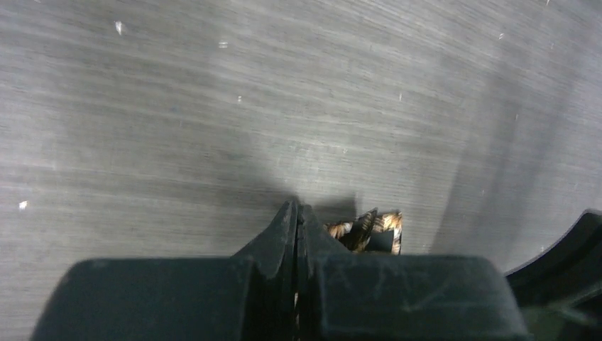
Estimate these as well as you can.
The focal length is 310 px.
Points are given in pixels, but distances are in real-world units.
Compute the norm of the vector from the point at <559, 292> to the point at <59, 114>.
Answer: 22.0 cm
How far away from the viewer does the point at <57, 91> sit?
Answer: 10.5 cm
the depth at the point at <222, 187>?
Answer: 13.6 cm
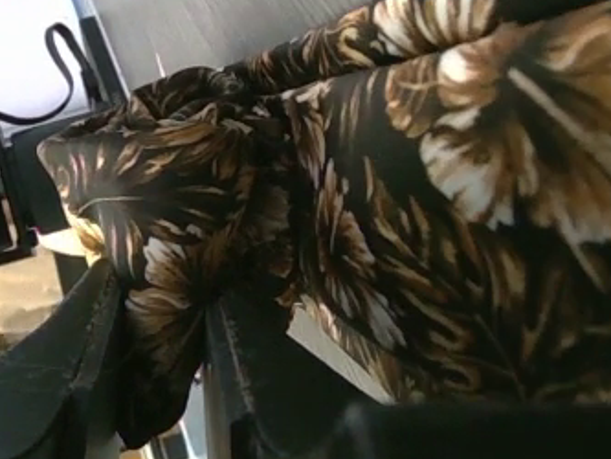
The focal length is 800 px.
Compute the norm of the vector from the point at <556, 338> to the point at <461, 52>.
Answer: 2.5 cm
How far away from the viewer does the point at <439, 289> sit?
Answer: 8.4 cm
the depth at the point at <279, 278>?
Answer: 12.3 cm
